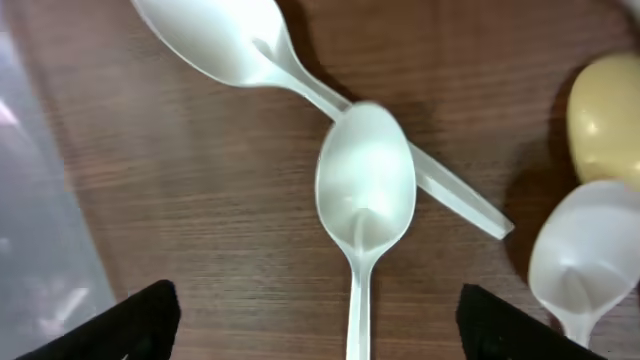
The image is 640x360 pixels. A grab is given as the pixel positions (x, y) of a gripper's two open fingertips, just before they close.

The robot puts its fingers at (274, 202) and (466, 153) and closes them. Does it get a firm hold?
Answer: Yes

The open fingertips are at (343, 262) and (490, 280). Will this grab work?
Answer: No

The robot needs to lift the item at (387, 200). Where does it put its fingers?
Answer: [[293, 193], [440, 194]]

